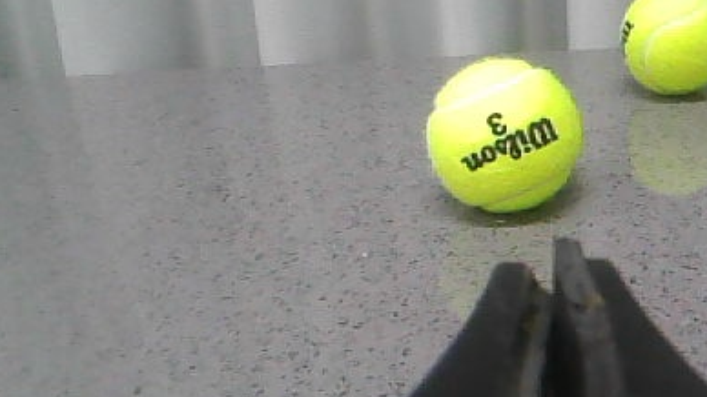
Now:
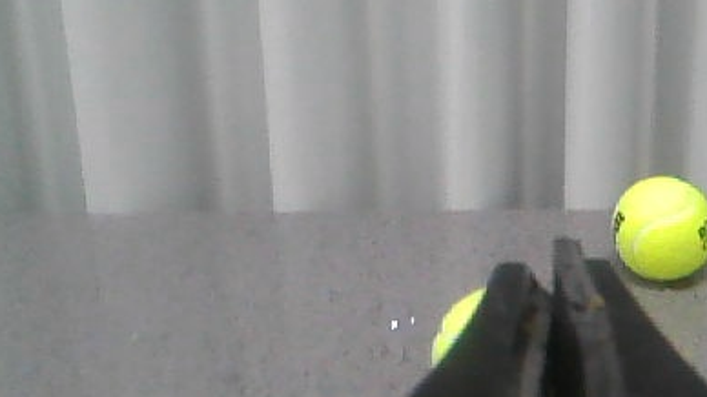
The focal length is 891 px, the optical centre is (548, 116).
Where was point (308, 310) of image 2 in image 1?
[298, 136]
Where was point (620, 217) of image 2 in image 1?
[628, 26]
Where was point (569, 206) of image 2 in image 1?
[574, 45]
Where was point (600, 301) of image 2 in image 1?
on the gripper
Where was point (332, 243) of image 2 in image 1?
[324, 86]
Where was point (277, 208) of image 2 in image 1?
[265, 61]
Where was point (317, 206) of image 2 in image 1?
[308, 60]
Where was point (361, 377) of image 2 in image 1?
[355, 182]
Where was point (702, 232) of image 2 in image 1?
out of view
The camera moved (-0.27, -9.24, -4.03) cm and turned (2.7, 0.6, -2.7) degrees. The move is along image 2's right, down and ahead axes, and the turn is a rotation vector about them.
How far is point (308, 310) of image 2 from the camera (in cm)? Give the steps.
Match in image 1: (298, 136)
Lens distortion: small
Corrected for the turn = (298, 136) rotated by (-2.7, -0.6, 2.7) degrees = (286, 166)
Shift in y = 166 - 310 = -144 px
Pixels from centre = 166 - 116 = 50 px
Depth = (focal length * move down - pixels from centre * move ahead) / shift = (891 * (-9.24) - 50 * (-4.03)) / (-144) = (-8232.84 - (-201.5)) / (-144) = -8031.34 / (-144) = 55.8 cm
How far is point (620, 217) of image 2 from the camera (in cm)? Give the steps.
Match in image 1: (628, 26)
Lens distortion: small
Corrected for the turn = (628, 26) rotated by (-2.7, -0.6, 2.7) degrees = (621, 72)
Shift in y = 72 - 217 = -145 px
Pixels from centre = 72 - 116 = -44 px
Depth = (focal length * move down - pixels from centre * move ahead) / shift = (891 * (-9.24) - (-44) * (-4.03)) / (-145) = (-8232.84 - 177.32) / (-145) = -8410.16 / (-145) = 58.0 cm
